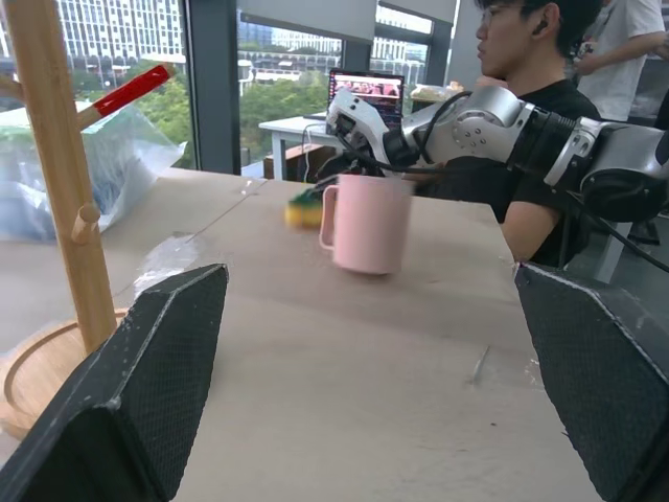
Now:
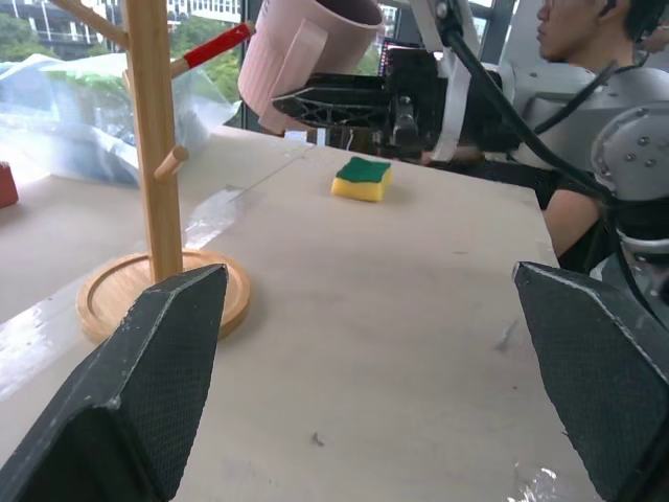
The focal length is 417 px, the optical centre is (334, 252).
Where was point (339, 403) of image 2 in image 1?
[304, 473]
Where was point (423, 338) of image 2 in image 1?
[393, 381]
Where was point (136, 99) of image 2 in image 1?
[40, 156]
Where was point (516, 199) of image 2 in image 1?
[473, 217]
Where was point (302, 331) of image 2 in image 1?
[259, 389]
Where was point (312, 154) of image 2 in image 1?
[265, 189]
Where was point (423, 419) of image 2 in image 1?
[399, 480]
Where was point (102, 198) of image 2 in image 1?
[35, 258]
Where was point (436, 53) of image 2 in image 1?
moved
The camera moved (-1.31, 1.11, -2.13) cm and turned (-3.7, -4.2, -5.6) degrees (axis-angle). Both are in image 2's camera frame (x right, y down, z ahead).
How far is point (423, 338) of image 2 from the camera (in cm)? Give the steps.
Same point in image 1: (393, 381)
Lens distortion: small
Without the rotation = (393, 381) rotated by (3.7, 4.2, 5.6) degrees = (412, 360)
Shift in y = 360 - 338 = 22 px
Pixels from centre = 360 - 252 = 108 px
Depth = (focal length * move down - pixels from centre * move ahead) / shift = (417 * 1.11 - 108 * (-2.13)) / 22 = (462.87 - (-230.04)) / 22 = 692.91 / 22 = 31.5 cm
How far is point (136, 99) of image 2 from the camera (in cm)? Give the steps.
Same point in image 1: (40, 156)
Lens distortion: small
Without the rotation = (40, 156) rotated by (3.7, 4.2, 5.6) degrees = (90, 106)
Shift in x = 90 - 136 = -46 px
Pixels from centre = 90 - 334 = -244 px
Depth = (focal length * move right - pixels from centre * move ahead) / shift = (417 * (-1.31) - (-244) * (-2.13)) / (-46) = (-546.27 - 519.72) / (-46) = -1065.99 / (-46) = 23.2 cm
